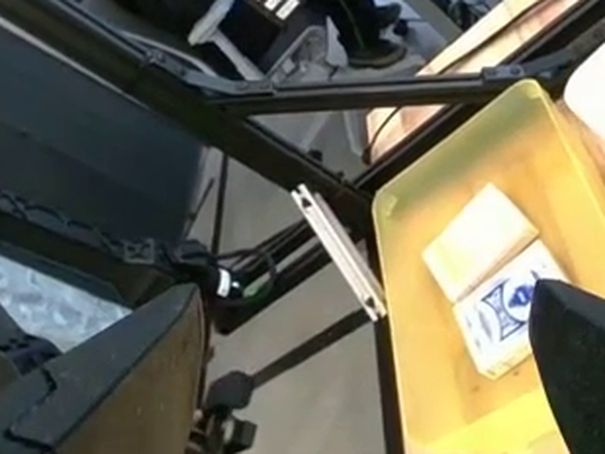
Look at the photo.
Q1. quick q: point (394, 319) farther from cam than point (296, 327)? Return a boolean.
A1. False

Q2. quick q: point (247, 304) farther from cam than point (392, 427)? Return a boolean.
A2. True

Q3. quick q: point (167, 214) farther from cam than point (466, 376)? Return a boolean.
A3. True

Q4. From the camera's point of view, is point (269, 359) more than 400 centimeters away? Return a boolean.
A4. False

